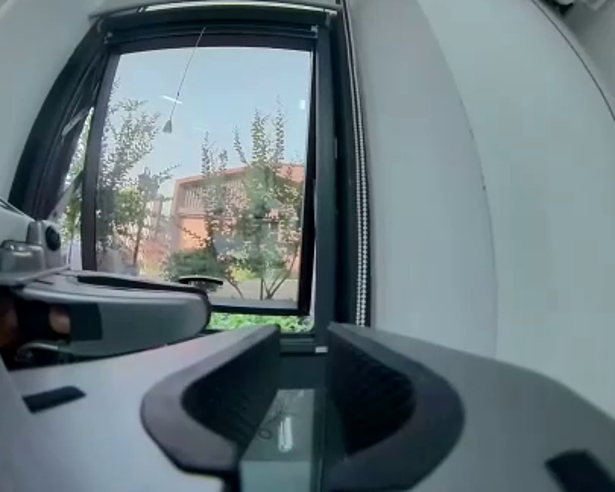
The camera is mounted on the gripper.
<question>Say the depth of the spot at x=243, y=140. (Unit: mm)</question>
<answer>554 mm.</answer>
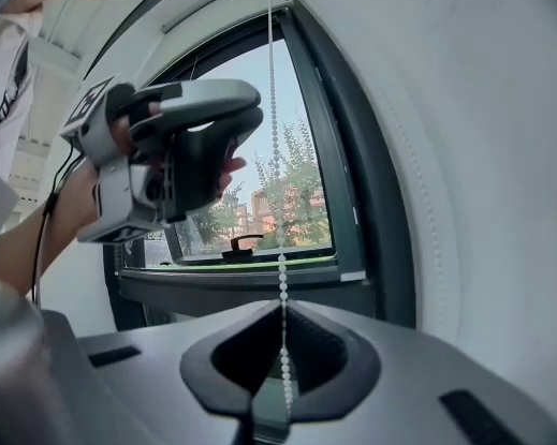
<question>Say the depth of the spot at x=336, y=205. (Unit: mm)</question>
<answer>208 mm.</answer>
